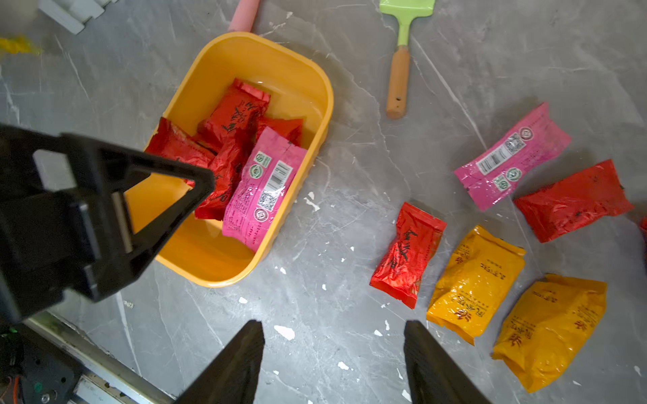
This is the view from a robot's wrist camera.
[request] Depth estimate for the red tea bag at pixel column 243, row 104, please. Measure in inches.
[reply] 11.1
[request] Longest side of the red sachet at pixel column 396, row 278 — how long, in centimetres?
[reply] 9.8
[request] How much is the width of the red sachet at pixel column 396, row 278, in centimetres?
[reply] 4.4
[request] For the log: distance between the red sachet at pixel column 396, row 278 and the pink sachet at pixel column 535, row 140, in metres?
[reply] 0.208
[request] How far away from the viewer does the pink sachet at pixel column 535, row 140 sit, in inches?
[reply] 9.8
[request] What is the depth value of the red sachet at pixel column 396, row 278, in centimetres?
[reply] 24.9
